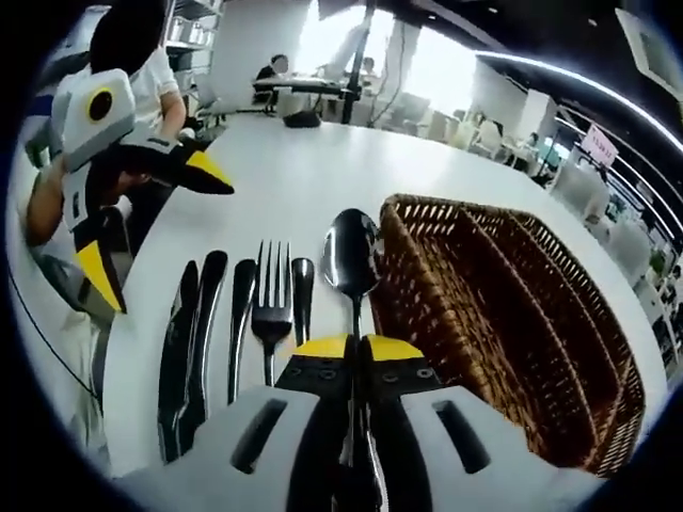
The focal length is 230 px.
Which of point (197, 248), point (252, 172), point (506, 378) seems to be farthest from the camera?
point (252, 172)

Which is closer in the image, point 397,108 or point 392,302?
point 392,302

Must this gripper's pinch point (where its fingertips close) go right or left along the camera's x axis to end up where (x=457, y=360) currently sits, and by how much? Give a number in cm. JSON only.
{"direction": "right", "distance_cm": 3.4}

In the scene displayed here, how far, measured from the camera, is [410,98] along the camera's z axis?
230.8 centimetres

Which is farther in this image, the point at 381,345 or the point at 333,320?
the point at 333,320

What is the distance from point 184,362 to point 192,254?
0.090 metres

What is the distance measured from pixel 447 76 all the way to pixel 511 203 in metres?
3.822

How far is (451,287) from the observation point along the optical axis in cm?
17.3

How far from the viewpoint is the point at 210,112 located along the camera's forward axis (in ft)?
6.862

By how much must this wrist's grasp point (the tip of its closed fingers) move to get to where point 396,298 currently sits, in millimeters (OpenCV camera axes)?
(16, -19, 7)

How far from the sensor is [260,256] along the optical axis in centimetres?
16.5

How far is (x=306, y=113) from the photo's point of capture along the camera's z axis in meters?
0.473

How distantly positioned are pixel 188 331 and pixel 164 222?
0.128 metres

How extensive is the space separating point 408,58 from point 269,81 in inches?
134.74

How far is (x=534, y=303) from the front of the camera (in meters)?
0.114

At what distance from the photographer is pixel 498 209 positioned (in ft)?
0.678

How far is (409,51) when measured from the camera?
2.588 metres

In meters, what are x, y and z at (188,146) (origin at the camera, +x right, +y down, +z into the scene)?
(-0.136, -0.077, 0.141)

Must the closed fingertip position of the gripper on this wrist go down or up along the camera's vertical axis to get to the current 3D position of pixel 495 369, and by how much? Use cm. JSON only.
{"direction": "down", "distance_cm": 4.0}

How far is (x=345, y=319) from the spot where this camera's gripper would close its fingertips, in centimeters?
2.1

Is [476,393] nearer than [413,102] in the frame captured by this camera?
Yes

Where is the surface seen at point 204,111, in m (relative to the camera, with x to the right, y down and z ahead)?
(-1.833, -1.586, 2.038)

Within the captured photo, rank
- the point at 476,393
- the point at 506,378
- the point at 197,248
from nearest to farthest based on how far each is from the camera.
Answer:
the point at 476,393 → the point at 506,378 → the point at 197,248

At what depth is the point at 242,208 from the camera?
0.207 m

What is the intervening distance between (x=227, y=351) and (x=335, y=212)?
16.8cm

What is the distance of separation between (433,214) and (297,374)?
16.2 centimetres

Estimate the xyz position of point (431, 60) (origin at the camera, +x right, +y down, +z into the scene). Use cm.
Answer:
(130.4, -293.4, 268.3)
